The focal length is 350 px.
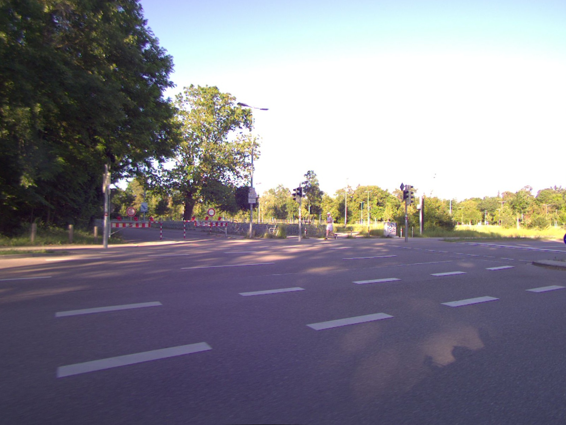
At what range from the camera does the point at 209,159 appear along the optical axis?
56.9m

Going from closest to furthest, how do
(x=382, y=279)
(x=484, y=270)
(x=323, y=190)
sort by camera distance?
(x=382, y=279), (x=484, y=270), (x=323, y=190)

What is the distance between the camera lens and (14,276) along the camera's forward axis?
7.08 metres

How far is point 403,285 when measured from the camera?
7.79m

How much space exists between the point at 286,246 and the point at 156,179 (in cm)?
5413

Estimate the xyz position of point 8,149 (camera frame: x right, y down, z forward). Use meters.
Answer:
(-10.80, -2.36, 13.26)

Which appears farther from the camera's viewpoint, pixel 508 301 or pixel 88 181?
pixel 88 181

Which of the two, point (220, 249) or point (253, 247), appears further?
point (253, 247)

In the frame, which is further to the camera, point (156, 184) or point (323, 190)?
point (156, 184)

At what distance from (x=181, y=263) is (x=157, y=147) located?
17.5 meters

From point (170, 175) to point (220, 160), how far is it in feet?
33.2

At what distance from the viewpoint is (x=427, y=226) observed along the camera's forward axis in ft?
115

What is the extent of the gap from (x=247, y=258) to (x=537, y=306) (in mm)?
7616

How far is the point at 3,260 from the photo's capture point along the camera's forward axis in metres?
9.18

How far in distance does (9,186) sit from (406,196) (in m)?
22.0

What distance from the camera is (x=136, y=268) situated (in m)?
8.55

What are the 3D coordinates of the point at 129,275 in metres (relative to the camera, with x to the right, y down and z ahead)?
(-3.44, 1.34, 7.64)

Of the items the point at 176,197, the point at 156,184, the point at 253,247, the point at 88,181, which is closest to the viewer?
the point at 253,247

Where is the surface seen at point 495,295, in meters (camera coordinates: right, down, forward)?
(4.19, 1.58, 7.06)

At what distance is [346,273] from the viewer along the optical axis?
9092 millimetres

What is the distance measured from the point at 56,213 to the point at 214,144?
141 ft

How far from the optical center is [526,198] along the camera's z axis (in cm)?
4933

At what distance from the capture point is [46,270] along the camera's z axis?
786cm
